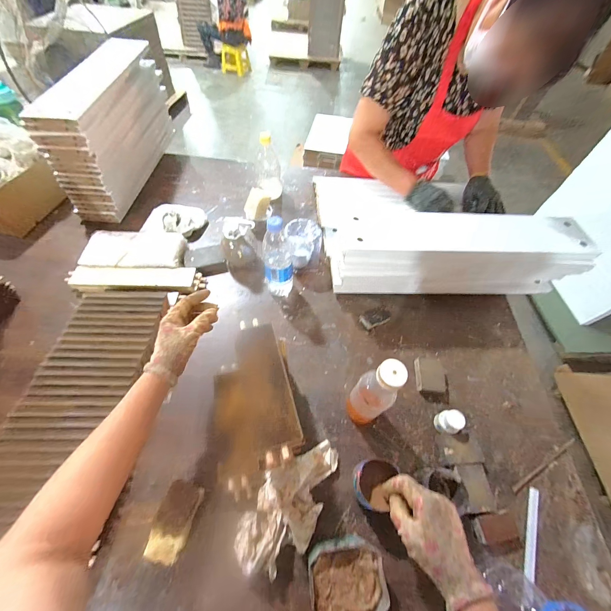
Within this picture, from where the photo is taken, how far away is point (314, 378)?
565 mm

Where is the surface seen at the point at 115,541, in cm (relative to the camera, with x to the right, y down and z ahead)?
(-29.1, 36.2, 41.1)

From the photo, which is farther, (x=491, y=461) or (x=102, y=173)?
(x=102, y=173)

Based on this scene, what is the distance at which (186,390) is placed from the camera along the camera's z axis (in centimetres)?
54.3

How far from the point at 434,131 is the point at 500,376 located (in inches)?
25.95

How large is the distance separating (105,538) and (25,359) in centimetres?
40.2

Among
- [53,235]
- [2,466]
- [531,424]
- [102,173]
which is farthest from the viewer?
[53,235]

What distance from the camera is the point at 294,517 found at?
417mm

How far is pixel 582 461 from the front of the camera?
1.072 m

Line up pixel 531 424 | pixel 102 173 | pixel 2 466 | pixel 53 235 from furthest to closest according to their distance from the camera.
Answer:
1. pixel 53 235
2. pixel 102 173
3. pixel 531 424
4. pixel 2 466

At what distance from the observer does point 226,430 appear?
0.469m

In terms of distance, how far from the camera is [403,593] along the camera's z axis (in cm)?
39.8

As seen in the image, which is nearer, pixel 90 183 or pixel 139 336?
pixel 139 336

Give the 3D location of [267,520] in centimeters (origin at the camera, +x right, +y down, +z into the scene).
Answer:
(-5.6, 32.2, 40.1)

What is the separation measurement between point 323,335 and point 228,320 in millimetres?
225

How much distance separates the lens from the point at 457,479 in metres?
0.419

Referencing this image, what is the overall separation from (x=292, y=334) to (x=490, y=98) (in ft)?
2.584

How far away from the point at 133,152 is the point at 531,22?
977mm

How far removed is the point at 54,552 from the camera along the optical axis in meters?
0.254

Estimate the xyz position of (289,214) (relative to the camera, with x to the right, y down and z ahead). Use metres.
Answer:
(-0.049, -0.286, 0.838)

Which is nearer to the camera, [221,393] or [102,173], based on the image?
[221,393]

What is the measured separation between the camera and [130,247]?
0.672m

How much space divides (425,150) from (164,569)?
110.6 centimetres
